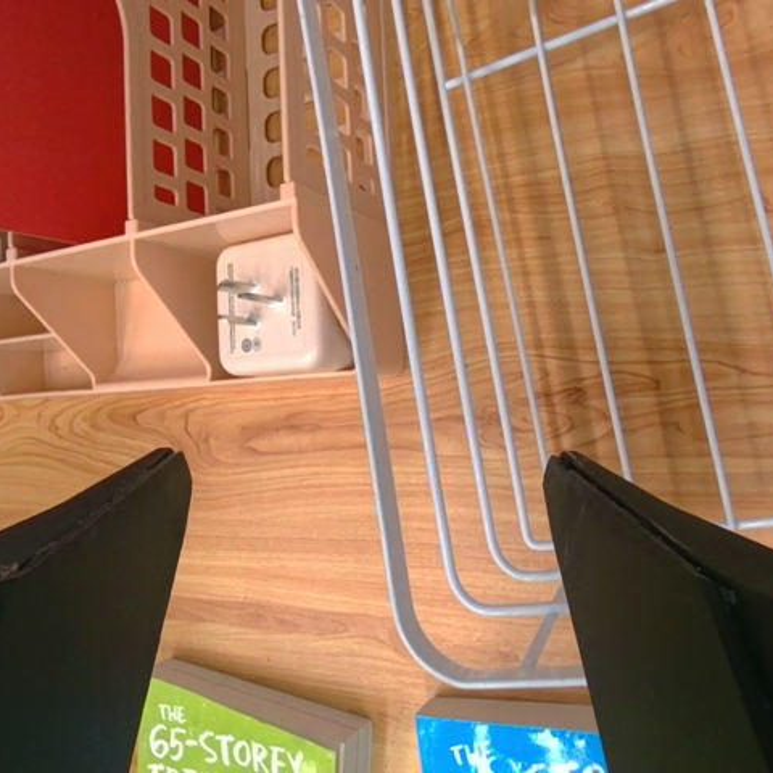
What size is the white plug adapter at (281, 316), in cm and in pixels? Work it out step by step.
Real size ≈ 5.7 cm
Edge pixels: (273, 237), (288, 373)
Size in pixels = sqrt((288 - 273)^2 + (373 - 237)^2) = 137 px
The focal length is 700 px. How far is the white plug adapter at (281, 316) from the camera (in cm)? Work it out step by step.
Distance = focal length * real size / size in pixels = 700 * 5.7 / 137 = 29.1 cm
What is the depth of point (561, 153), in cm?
29.1
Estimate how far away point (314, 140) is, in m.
0.265
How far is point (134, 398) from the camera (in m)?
0.410
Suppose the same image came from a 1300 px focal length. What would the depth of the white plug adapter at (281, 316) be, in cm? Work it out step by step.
Distance = focal length * real size / size in pixels = 1300 * 5.7 / 137 = 54.1 cm
